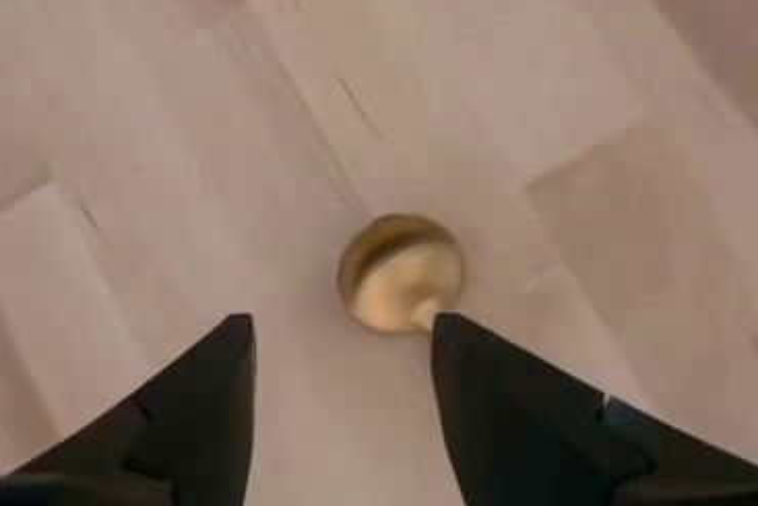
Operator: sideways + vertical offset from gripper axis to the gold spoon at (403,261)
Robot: Right 23 millimeters, down 26 millimeters.
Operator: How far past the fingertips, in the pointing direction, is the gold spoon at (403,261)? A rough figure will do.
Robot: 90 millimeters.
